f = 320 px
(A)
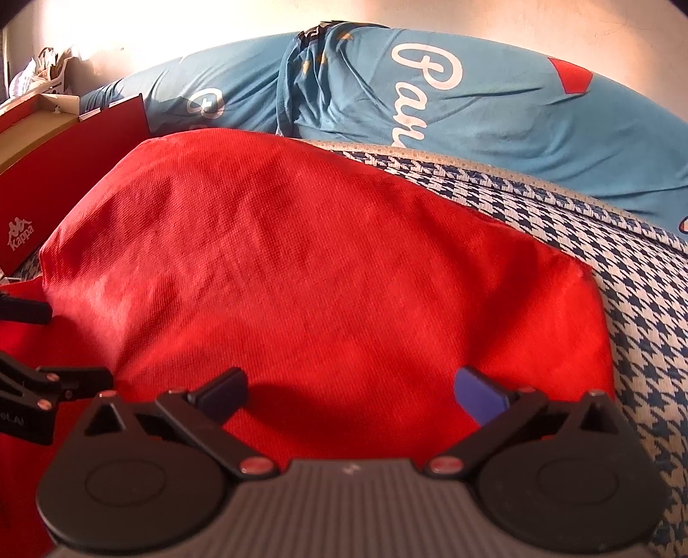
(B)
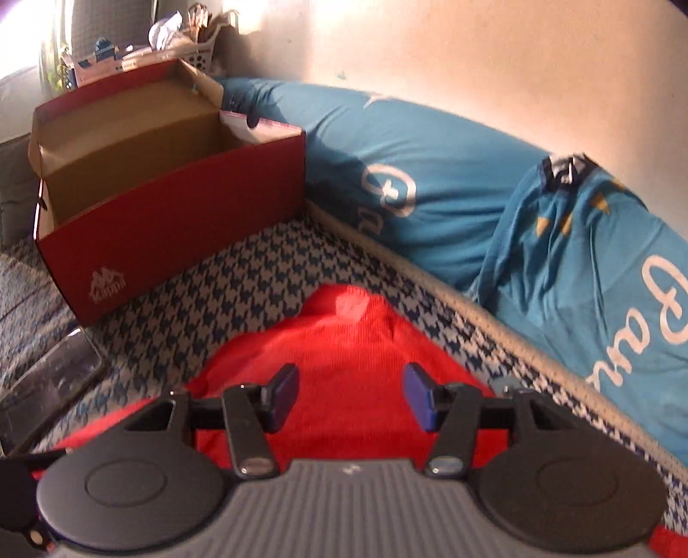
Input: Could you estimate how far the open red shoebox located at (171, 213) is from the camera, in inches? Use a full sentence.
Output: In camera coordinates, the open red shoebox located at (171, 213) has a depth of 11.2 inches.
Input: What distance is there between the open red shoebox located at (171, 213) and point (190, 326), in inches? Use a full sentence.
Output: The direct distance between the open red shoebox located at (171, 213) and point (190, 326) works out to 4.6 inches.
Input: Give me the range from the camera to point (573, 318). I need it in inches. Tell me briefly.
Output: The photo places point (573, 318) at a depth of 9.5 inches.
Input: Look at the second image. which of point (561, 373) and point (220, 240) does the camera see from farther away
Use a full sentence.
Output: Of the two, point (561, 373) and point (220, 240), the farther is point (220, 240).
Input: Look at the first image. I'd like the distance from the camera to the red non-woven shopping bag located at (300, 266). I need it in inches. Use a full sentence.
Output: The depth of the red non-woven shopping bag located at (300, 266) is 7.2 inches.
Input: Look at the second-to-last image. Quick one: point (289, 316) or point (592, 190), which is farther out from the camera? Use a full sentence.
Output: Checking point (592, 190) against point (289, 316), the farther from the camera turns out to be point (592, 190).
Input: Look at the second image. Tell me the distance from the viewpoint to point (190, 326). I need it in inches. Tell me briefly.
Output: Point (190, 326) is at a depth of 11.1 inches.
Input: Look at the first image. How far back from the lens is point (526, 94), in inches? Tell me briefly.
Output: Point (526, 94) sits 10.4 inches from the camera.
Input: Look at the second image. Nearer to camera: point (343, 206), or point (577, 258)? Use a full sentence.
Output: Between point (577, 258) and point (343, 206), the nearer to the camera turns out to be point (577, 258).
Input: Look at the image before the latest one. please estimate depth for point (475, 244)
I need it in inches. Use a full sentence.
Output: The distance from the camera to point (475, 244) comes out to 6.9 inches.
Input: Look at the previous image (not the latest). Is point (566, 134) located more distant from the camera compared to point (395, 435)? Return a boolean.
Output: True
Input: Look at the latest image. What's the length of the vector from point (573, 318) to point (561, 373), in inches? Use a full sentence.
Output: Measured point to point, point (573, 318) and point (561, 373) are 2.0 inches apart.
